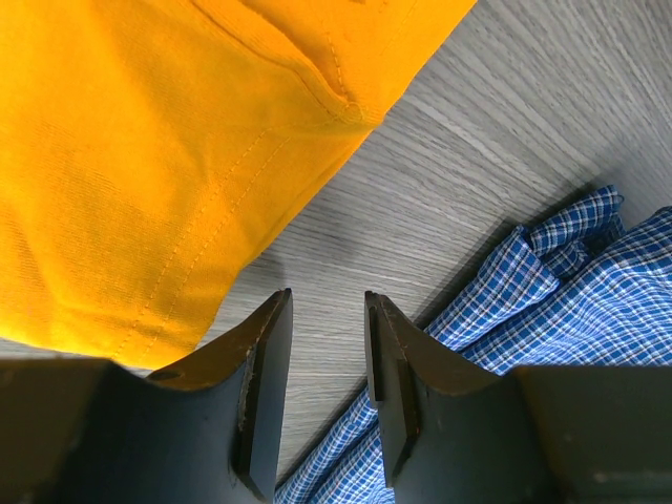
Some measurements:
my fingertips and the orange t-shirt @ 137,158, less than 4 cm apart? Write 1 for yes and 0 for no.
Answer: 0
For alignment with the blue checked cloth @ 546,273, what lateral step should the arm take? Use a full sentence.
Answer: Seen from the wrist camera, the blue checked cloth @ 546,273 is offset from the fingertips by 9.1 cm right.
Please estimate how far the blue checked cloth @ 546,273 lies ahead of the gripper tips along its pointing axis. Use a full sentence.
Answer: To be level with the blue checked cloth @ 546,273, the gripper must still advance 2.2 cm.
